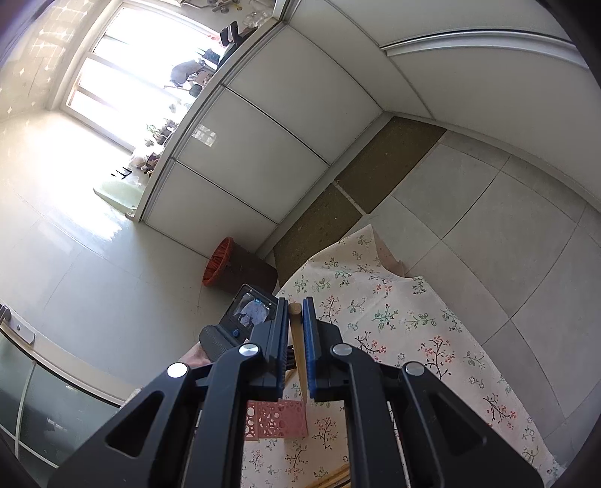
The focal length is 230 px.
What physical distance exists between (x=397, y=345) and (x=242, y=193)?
976mm

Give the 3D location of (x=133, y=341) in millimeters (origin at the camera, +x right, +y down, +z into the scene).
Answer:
(-570, 325, 617)

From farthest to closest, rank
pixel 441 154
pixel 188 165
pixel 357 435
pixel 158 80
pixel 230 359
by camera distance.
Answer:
pixel 158 80 > pixel 188 165 > pixel 441 154 > pixel 230 359 > pixel 357 435

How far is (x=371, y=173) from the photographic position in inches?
36.51

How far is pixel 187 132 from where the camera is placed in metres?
0.843

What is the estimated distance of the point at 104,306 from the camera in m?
0.604

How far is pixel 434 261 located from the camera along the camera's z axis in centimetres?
53.9

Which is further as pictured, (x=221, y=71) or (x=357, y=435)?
(x=221, y=71)

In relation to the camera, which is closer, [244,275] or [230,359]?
[230,359]

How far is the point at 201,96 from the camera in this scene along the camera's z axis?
76.2 cm

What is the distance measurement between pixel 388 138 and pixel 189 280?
3.810 ft

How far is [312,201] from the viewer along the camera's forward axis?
3.856 ft

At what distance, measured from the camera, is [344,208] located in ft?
3.183

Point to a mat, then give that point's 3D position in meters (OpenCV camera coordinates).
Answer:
(376, 176), at (0.330, -0.296, 0.891)

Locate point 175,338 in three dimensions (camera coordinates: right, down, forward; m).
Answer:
(-0.467, 0.347, 0.761)

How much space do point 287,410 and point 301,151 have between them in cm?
99.1

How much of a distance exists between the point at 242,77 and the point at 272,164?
17.03 inches

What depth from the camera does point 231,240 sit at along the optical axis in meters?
1.018

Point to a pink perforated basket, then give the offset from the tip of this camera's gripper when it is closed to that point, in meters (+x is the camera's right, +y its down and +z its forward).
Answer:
(276, 419), offset (-0.031, 0.217, 0.146)
